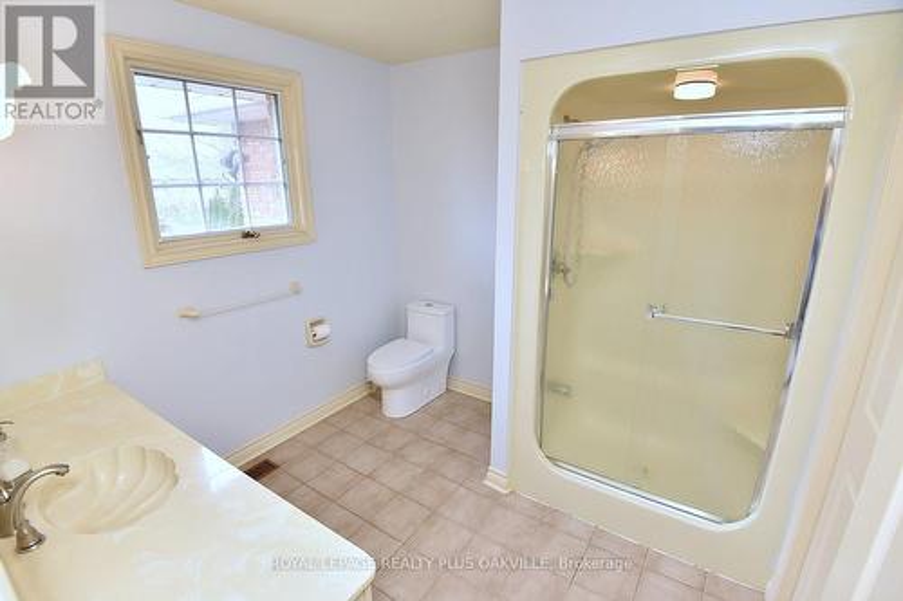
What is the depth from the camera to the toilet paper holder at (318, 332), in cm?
259.1
